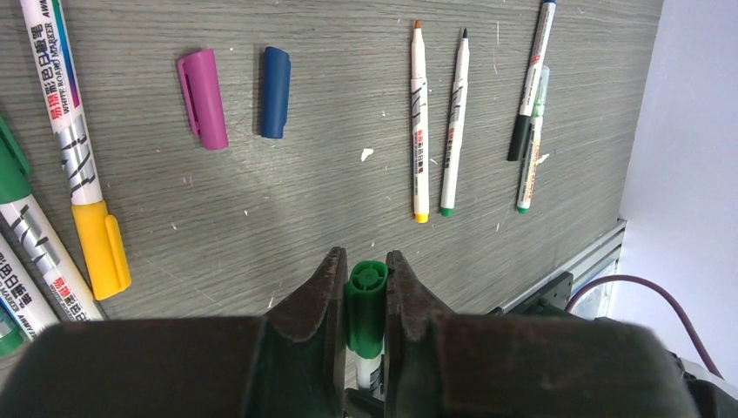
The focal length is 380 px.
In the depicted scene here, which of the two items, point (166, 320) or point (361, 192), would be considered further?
point (361, 192)

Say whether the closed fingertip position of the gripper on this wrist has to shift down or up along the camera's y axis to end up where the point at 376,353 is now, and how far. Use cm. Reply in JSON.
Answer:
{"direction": "down", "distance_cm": 3.2}

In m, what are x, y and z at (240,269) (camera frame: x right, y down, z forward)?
(-0.068, 0.031, 0.199)

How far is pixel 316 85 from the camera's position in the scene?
20.1 centimetres

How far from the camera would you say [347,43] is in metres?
0.207

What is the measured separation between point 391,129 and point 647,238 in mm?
568

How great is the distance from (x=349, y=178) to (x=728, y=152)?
557 mm

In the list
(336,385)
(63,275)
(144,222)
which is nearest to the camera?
(336,385)

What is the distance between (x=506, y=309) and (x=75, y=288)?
38.9cm

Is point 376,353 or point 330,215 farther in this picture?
point 330,215

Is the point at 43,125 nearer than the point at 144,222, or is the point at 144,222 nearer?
the point at 43,125

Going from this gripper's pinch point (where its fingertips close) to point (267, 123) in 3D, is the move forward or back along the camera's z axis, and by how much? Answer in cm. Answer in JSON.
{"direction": "forward", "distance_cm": 3.2}

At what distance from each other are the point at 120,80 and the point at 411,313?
14.5 cm

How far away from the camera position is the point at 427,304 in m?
0.088

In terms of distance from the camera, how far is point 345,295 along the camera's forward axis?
0.380 feet

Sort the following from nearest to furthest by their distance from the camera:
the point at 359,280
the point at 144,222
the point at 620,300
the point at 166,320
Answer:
1. the point at 166,320
2. the point at 359,280
3. the point at 144,222
4. the point at 620,300

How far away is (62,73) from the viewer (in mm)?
127

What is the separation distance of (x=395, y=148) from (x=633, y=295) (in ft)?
2.017

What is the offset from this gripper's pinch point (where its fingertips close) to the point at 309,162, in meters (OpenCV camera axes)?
(-0.031, -0.045, 0.061)

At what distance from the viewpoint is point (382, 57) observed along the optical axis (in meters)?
0.224

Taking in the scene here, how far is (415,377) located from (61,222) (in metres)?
0.159

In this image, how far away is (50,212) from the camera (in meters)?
0.143

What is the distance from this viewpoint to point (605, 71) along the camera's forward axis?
42.8cm

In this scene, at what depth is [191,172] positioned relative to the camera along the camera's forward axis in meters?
0.171

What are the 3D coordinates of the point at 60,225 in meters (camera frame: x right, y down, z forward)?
(-0.121, 0.006, 0.146)

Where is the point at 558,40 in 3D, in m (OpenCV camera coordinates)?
(0.176, -0.158, 0.346)

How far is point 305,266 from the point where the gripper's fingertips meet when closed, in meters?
0.086
